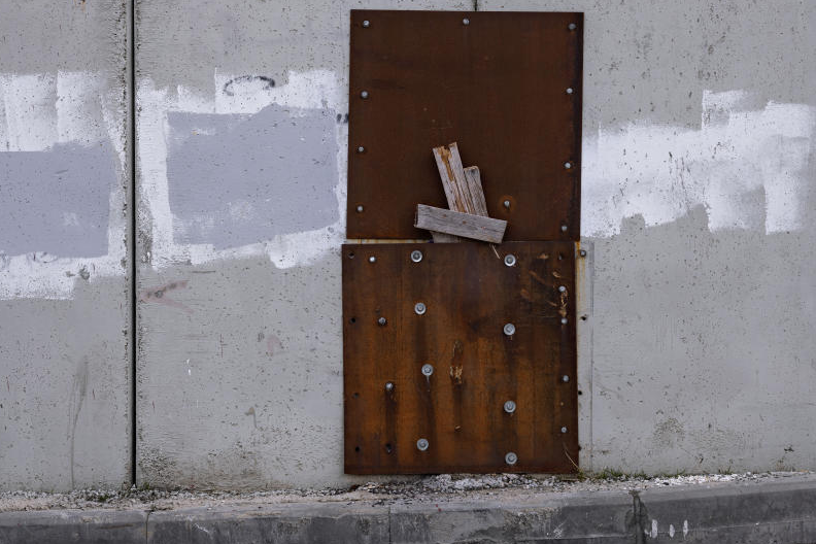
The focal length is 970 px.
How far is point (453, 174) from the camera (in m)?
5.070
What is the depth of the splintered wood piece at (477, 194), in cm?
508.2
